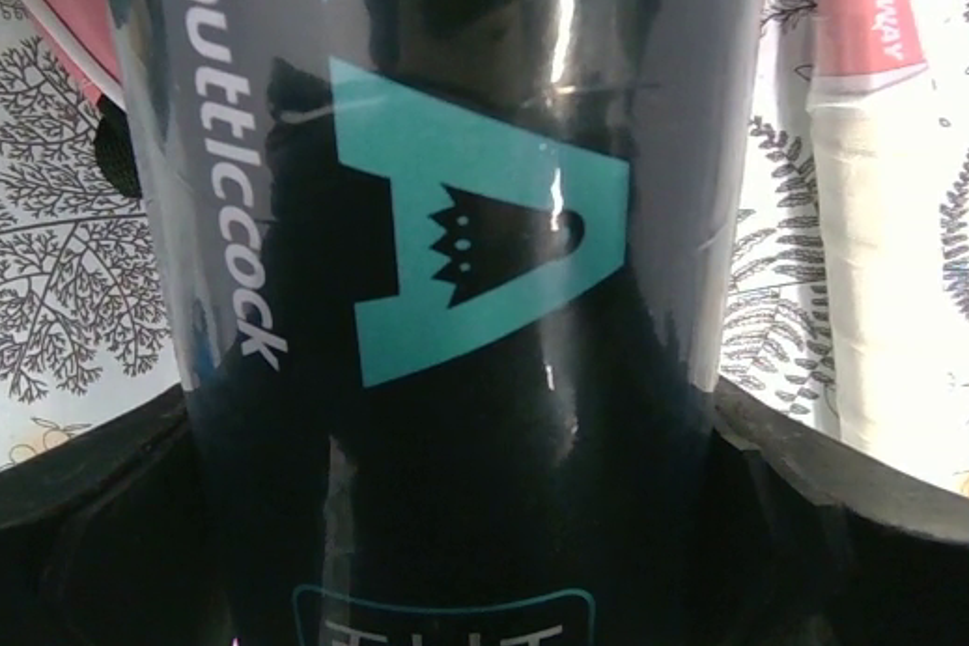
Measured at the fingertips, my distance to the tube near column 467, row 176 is 3.6 in.
